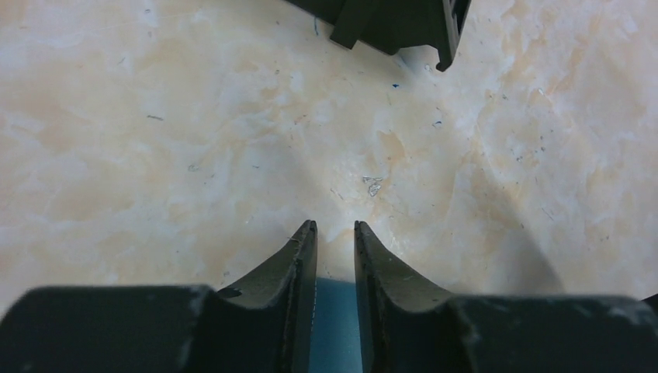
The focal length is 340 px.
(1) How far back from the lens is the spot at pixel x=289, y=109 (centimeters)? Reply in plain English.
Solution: In this image, the depth of the spot at pixel x=289, y=109 is roughly 18.2 cm.
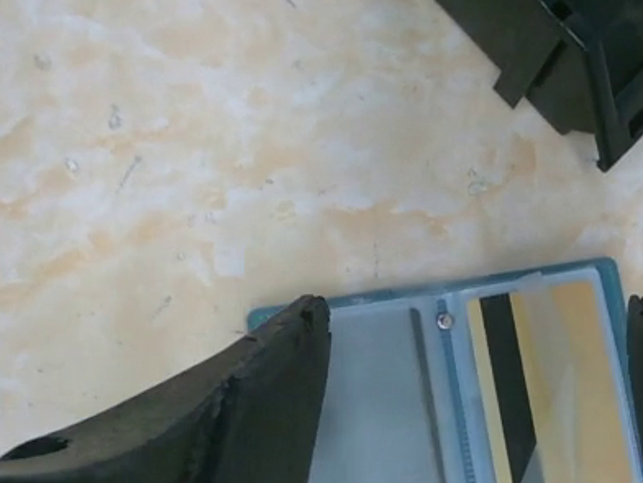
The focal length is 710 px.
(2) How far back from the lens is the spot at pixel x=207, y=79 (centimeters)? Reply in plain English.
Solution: In this image, the depth of the spot at pixel x=207, y=79 is roughly 32.0 cm.
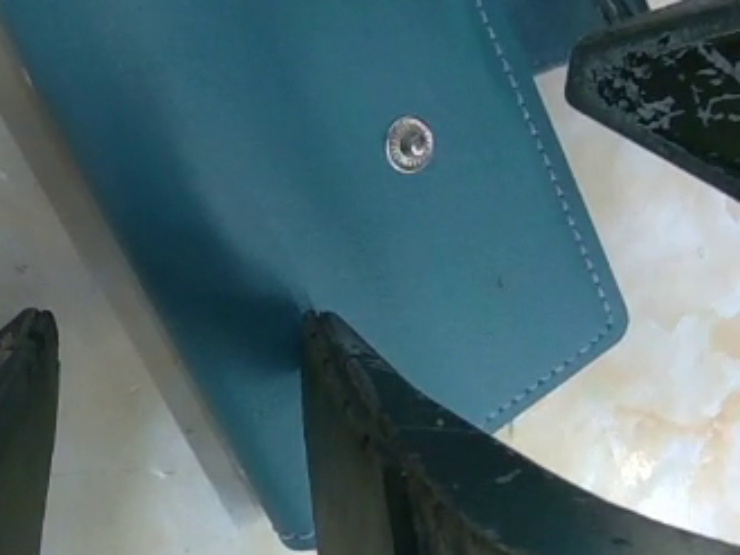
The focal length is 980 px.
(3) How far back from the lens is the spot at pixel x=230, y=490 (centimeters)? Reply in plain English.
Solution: In this image, the depth of the spot at pixel x=230, y=490 is roughly 17.0 cm.
